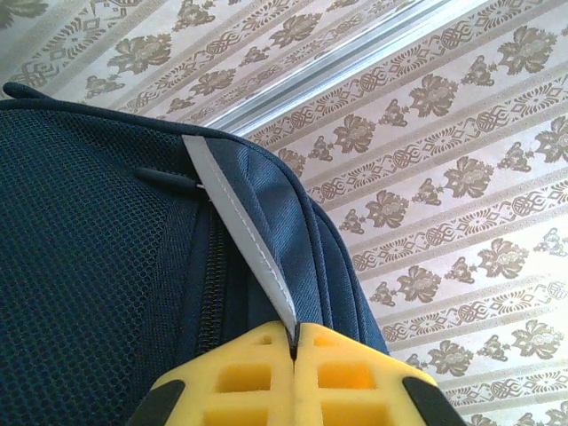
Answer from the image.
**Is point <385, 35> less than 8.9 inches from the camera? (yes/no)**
No.

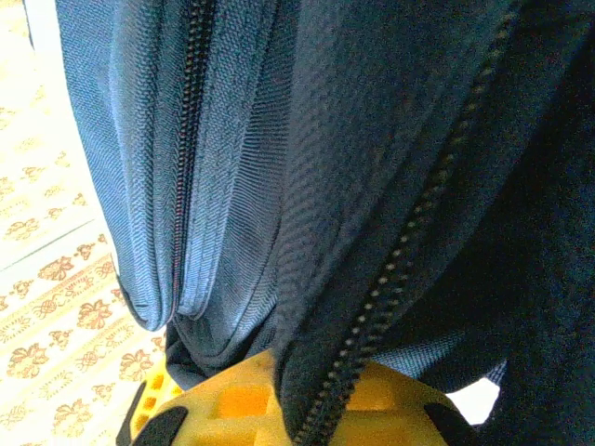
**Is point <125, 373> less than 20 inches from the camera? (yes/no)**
No.

